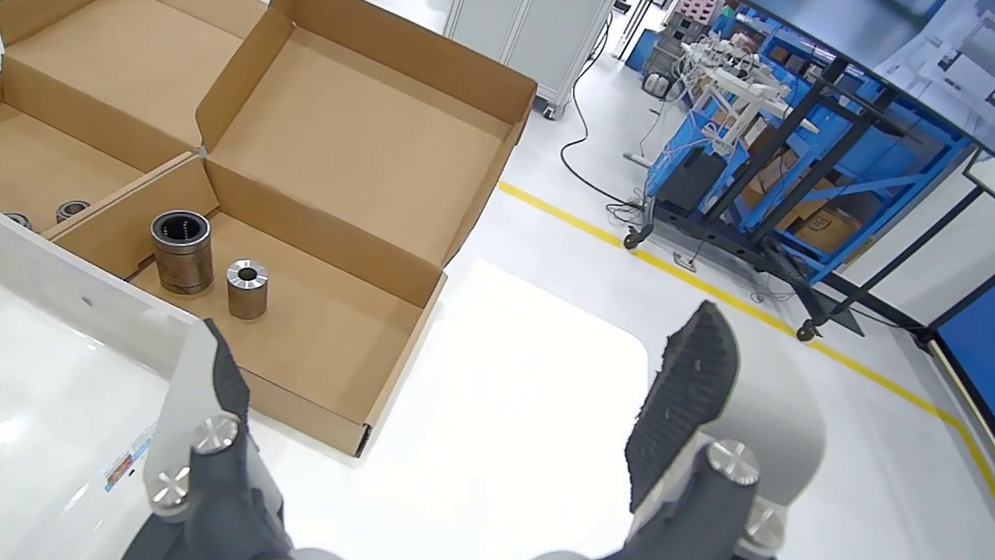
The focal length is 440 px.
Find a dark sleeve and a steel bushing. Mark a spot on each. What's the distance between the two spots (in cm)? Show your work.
Dark sleeve: at (183, 248), depth ≈ 40.0 cm
Steel bushing: at (246, 287), depth ≈ 41.4 cm
Gap across the image ≈ 6.4 cm
Depth gap = 41.4 − 40.0 = 1.4 cm
Straight-line distance = √(gap across the image² + depth gap²) = √(6.4² + 1.4²) = 6.6 cm
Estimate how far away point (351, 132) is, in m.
0.51
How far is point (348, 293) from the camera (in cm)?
50.8
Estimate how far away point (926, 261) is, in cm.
221.0
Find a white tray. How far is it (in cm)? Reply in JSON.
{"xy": [23, 345], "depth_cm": 36.0}
